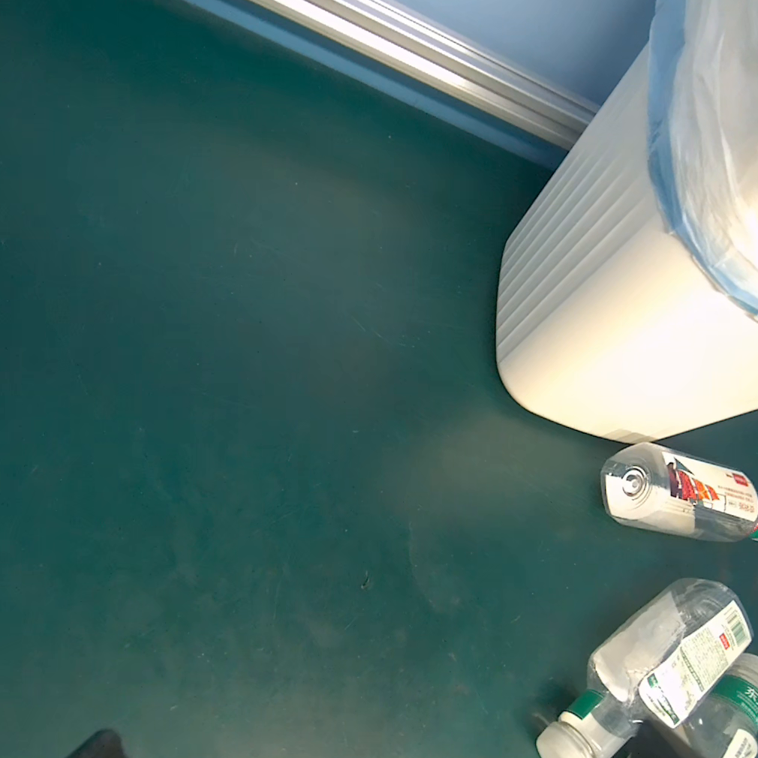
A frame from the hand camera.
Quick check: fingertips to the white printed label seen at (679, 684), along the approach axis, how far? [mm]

210 mm forward.

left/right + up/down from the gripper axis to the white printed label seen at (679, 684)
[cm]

To center the white printed label seen at (679, 684) on the tool axis, the gripper moves 24.1 cm to the right and 23.8 cm down.

